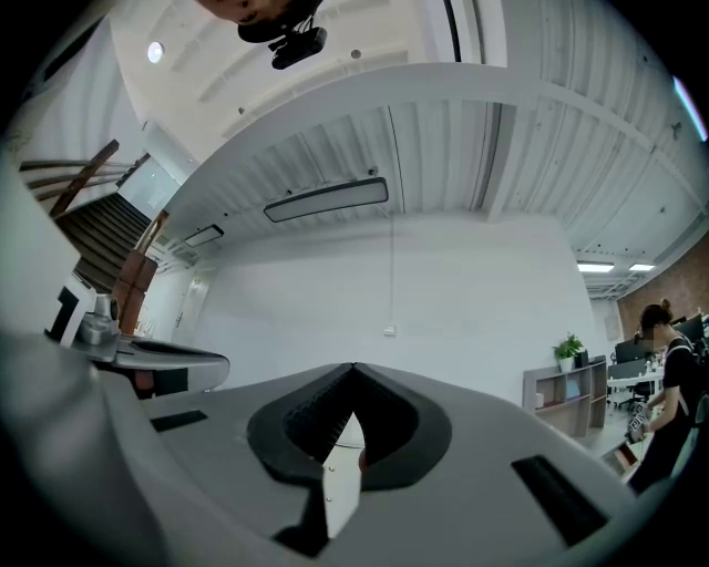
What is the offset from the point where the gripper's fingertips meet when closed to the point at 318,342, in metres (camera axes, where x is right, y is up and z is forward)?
(-0.306, -0.474, 1.266)

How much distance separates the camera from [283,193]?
1651mm

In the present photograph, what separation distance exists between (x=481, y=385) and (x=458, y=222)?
1.455 m

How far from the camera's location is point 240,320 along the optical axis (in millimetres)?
1776

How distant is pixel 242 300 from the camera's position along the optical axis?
191.8cm

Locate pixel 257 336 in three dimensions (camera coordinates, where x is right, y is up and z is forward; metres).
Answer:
(-1.040, -0.586, 1.600)

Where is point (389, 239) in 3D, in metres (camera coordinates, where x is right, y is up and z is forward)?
(0.342, 0.415, 1.628)

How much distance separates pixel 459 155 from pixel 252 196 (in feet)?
7.139

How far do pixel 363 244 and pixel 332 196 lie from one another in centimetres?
60.4

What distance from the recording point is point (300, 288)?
5.555 ft

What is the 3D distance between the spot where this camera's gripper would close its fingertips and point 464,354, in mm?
1271

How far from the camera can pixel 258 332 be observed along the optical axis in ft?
5.294

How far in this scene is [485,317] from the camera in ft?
3.464

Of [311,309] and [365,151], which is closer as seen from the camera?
[365,151]

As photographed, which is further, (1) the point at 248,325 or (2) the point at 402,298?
(1) the point at 248,325

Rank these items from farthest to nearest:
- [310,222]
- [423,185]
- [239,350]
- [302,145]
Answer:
1. [310,222]
2. [239,350]
3. [423,185]
4. [302,145]

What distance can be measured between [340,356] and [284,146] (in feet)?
6.088

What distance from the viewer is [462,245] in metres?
1.362

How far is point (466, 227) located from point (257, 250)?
2677 millimetres

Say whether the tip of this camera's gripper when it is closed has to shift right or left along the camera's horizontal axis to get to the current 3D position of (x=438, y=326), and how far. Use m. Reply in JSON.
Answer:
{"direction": "right", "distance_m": 0.622}

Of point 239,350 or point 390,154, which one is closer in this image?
point 390,154

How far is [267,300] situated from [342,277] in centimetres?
92.6

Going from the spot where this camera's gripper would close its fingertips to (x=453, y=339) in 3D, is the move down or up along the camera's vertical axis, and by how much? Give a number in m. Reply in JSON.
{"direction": "down", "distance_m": 0.366}

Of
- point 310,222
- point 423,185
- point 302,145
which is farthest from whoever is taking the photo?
point 310,222

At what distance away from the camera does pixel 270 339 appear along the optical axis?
1.531 metres

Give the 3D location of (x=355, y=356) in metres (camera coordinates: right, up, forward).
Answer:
(0.000, -0.579, 1.235)

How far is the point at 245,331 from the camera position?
1.680 m
